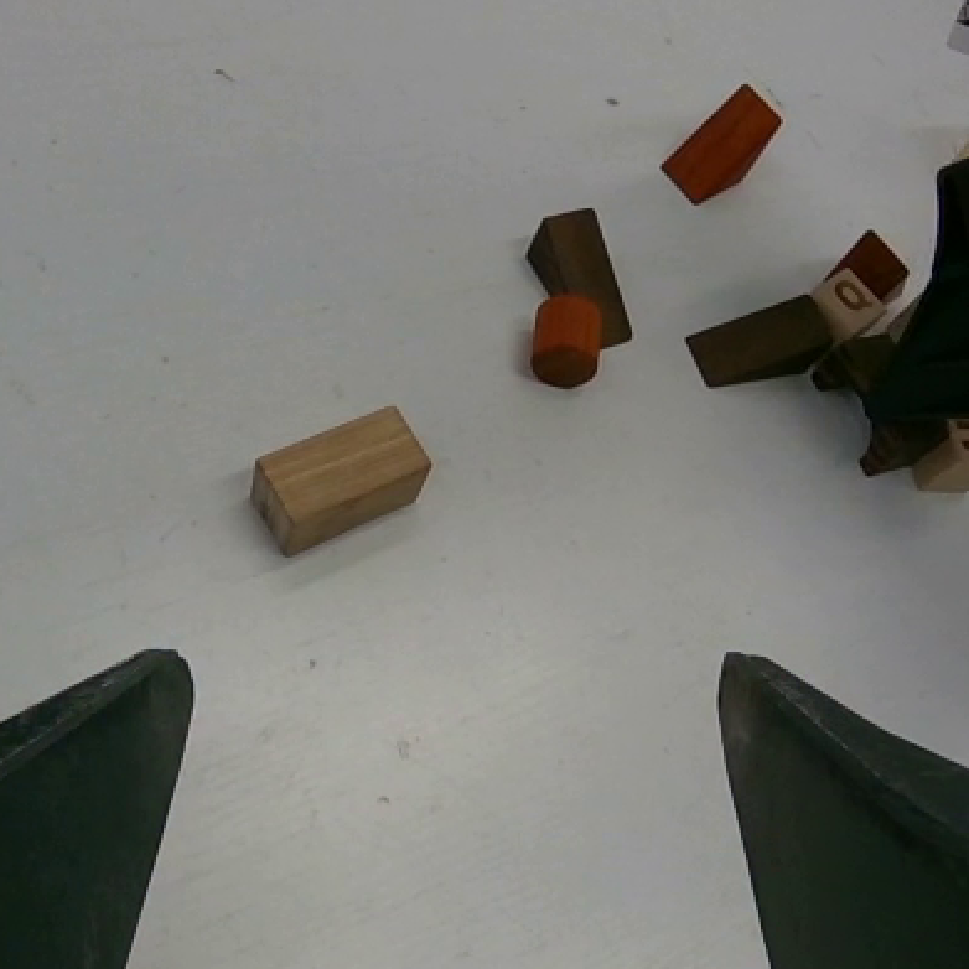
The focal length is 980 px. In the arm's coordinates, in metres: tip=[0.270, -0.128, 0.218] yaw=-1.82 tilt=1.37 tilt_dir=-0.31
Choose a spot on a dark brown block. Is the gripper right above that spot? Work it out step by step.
Dark brown block: at (571, 263)
Going straight down, the gripper lands at: (294, 883)
Gap right in the image ≈ 0.098 m
Gap up in the image ≈ 0.273 m
Image right, in the arm's axes = (cos(yaw), sin(yaw)) = (cos(-1.82), sin(-1.82)) = (-0.247, -0.969)
Image up, in the arm's axes = (-sin(yaw), cos(yaw)) = (0.969, -0.247)
Move = gap right · image right + gap up · image up = 0.098 · (-0.247, -0.969) + 0.273 · (0.969, -0.247) = (0.240, -0.162) m
Target = tip + move = (0.270, -0.128) + (0.240, -0.162) = (0.510, -0.290) m
Distance to move = √(0.240² + (-0.162)²) = 0.290 m
Lined up (within 0.02 m)? 0.290 ≥ 0.02, so no
